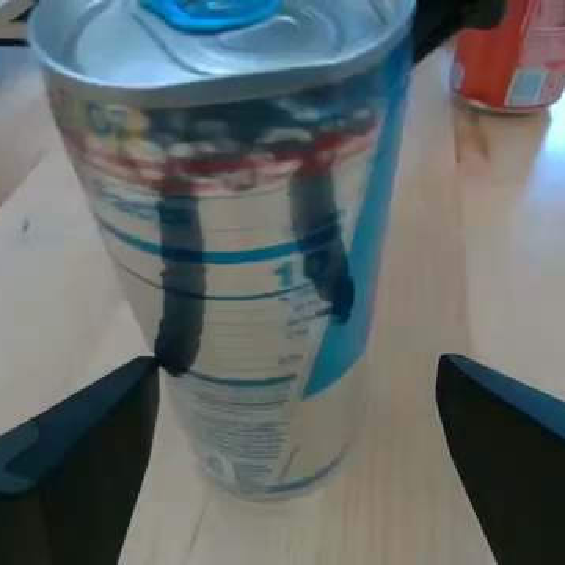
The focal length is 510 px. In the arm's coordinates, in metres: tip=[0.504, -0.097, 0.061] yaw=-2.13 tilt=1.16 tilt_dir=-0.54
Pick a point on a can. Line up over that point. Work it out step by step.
Can: at (513, 60)
Spot straight below the gripper: (287, 482)
Offset right in the image ≈ 0.136 m
Offset up in the image ≈ 0.218 m
Image right, in the arm's axes = (cos(yaw), sin(yaw)) = (cos(-2.13), sin(-2.13)) = (-0.531, -0.848)
Image up, in the arm's axes = (-sin(yaw), cos(yaw)) = (0.848, -0.531)
Move = offset right × image right + offset up × image up = 0.136 × (-0.531, -0.848) + 0.218 × (0.848, -0.531) = (0.113, -0.231) m
Target = tip + move = (0.504, -0.097) + (0.113, -0.231) = (0.617, -0.328) m
Distance to move = √(0.113² + (-0.231)²) = 0.257 m
Lined up to begin with (within 0.02 m)? 0.257 ≥ 0.02, so no
